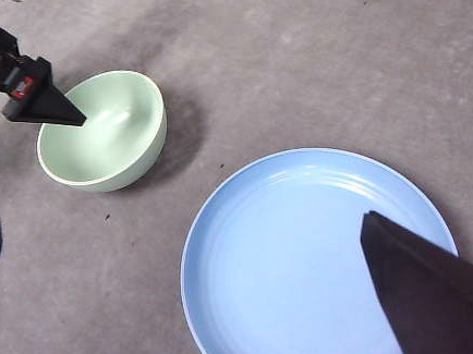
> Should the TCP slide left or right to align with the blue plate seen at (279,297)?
Pretty sure it's right.
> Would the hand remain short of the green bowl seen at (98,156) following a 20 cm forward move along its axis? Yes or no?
yes
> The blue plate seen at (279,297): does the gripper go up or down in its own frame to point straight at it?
Go down.
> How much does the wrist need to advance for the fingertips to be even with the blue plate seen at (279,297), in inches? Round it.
Something like 8 in.
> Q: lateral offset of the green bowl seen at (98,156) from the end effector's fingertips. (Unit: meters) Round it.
I'd say 0.09 m left.
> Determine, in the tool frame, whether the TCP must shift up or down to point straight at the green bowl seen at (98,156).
You'd move down.
